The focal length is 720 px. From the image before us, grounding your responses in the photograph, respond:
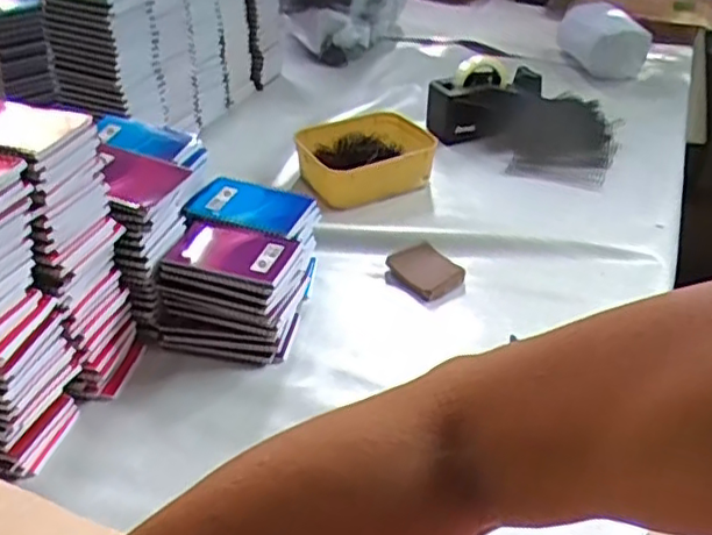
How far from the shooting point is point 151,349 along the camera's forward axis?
821 mm

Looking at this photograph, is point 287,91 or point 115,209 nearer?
point 115,209

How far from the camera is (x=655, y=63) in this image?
1.609 meters

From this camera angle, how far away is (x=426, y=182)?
115.4 cm

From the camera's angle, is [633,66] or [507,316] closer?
[507,316]

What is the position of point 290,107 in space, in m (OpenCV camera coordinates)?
(-0.133, -0.323, 1.454)

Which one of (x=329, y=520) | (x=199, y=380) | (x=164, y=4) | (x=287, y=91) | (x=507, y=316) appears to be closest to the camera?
(x=329, y=520)

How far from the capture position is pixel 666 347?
0.183 m

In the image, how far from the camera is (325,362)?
0.809m

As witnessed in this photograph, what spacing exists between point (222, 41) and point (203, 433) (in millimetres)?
850

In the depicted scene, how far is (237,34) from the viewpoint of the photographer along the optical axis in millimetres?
1358

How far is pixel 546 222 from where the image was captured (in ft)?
3.635

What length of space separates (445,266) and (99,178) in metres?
0.446

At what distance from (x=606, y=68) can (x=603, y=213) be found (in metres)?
0.537

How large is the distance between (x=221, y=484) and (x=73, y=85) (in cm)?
105.7

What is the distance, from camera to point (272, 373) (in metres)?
0.787

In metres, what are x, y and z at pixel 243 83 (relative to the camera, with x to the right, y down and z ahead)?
(-0.222, -0.365, 1.429)

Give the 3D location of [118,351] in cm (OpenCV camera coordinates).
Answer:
(-25.7, 9.1, 77.8)

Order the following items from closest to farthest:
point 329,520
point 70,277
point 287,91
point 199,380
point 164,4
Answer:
point 329,520
point 70,277
point 199,380
point 164,4
point 287,91

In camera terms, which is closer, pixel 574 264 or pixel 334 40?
pixel 574 264

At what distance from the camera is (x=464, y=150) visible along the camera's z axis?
1.263 m

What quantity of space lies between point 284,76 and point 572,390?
139.3 cm

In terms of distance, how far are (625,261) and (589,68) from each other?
0.697m
